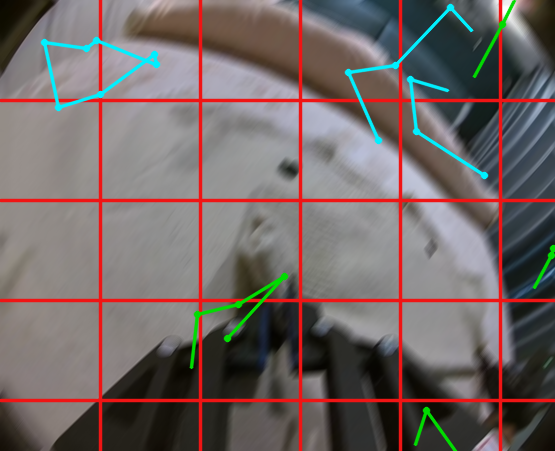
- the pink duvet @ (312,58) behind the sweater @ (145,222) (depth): 0.270 metres
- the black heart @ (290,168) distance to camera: 0.184 metres
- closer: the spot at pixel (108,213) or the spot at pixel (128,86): the spot at pixel (108,213)
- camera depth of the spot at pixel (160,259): 0.104 metres
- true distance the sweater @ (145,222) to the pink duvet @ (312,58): 0.513 metres
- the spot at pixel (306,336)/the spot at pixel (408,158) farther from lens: the spot at pixel (408,158)
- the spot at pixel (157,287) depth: 0.095 metres
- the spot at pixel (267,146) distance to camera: 0.190 metres
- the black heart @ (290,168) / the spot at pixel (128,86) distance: 0.231 metres
